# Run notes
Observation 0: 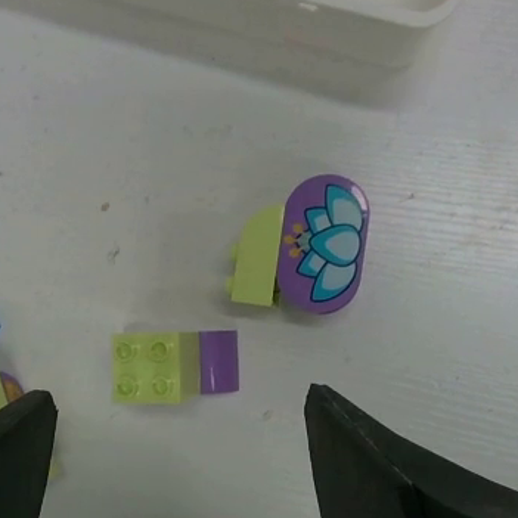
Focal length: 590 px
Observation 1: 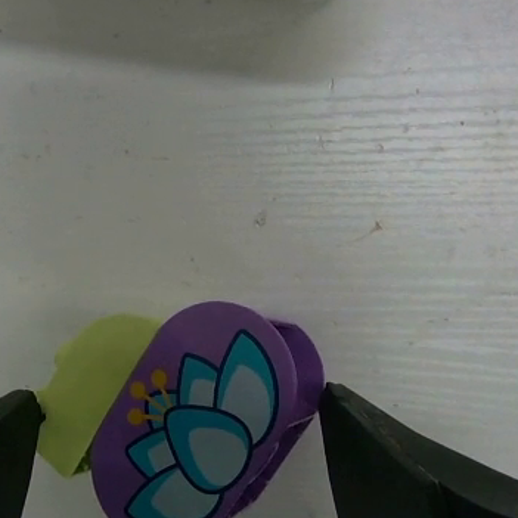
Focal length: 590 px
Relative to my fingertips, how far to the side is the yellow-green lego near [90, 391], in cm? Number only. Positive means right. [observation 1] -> -2
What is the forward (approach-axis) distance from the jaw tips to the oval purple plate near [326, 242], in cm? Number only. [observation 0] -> 12
